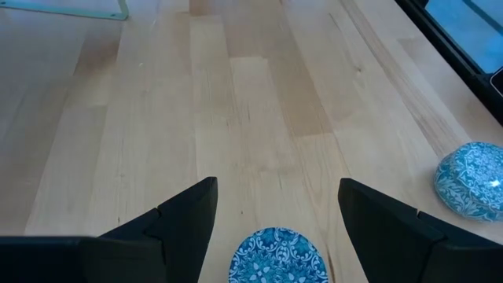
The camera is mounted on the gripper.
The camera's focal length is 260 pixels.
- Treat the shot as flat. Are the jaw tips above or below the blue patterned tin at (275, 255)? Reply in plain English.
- The jaw tips appear above the blue patterned tin at (275, 255) in the shot.
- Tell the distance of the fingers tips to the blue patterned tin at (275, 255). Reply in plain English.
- 3.1 in, roughly.
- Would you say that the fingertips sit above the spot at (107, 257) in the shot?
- Yes.
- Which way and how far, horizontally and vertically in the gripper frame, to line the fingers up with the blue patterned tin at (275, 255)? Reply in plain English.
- You'd move 0.2 in right and 2.8 in down.
